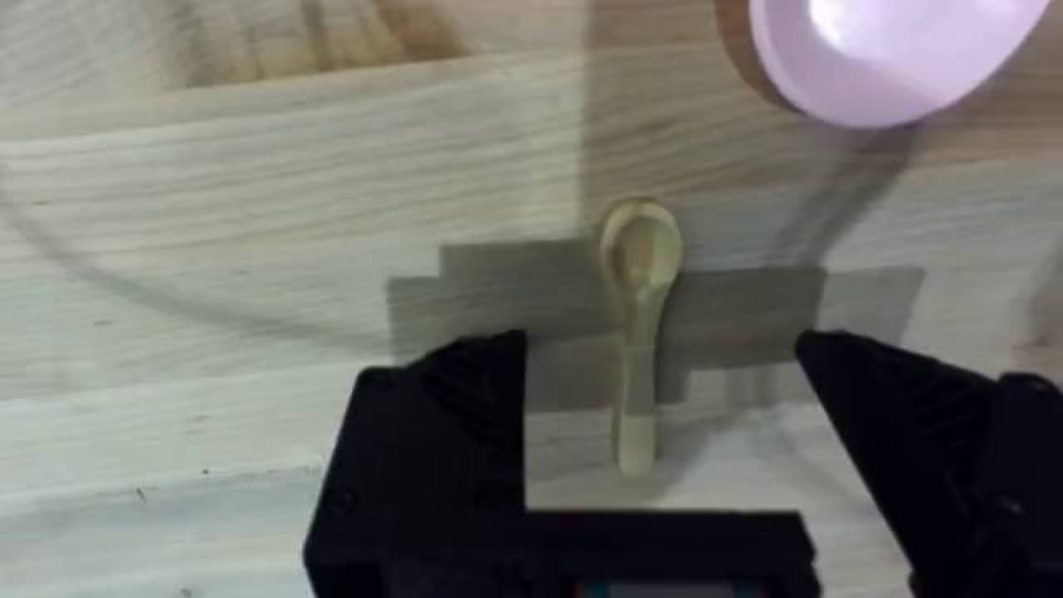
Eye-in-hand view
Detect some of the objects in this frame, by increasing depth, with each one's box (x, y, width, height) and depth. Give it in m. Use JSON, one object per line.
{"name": "pink bowl", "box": [751, 0, 299, 128], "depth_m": 0.163}
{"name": "wooden spoon", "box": [600, 199, 83, 278], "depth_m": 0.190}

